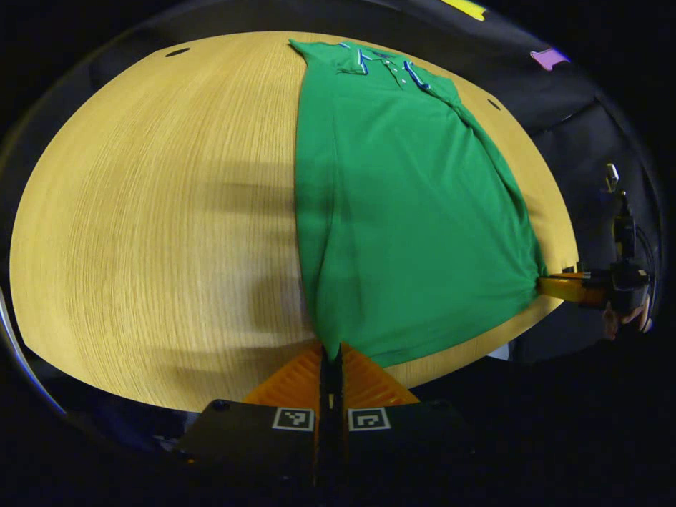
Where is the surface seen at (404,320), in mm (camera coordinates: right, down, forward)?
(48, 55, 153)

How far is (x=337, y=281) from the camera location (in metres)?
0.147

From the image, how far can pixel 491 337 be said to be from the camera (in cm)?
18.5

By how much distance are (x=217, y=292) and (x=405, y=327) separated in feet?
0.427

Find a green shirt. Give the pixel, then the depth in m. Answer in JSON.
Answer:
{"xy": [402, 209], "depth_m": 0.174}

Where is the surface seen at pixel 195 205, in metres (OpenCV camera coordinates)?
(-0.096, -0.037, 0.129)

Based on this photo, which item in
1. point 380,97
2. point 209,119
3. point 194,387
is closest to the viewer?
point 194,387

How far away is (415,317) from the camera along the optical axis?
0.512 feet

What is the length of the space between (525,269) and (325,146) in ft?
0.895

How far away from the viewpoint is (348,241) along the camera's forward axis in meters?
0.155

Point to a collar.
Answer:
(380, 59)

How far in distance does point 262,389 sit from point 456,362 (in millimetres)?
171

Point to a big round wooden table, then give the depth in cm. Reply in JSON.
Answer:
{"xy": [152, 209], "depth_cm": 11.8}

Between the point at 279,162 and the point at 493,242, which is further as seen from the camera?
the point at 493,242

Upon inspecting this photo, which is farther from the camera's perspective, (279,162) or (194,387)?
(279,162)

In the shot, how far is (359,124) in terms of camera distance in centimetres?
18.7

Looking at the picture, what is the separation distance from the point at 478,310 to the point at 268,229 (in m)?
0.196

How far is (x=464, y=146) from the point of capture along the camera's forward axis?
0.761 feet

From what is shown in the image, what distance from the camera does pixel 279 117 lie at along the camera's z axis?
0.166 m

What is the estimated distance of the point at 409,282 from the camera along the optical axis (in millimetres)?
161
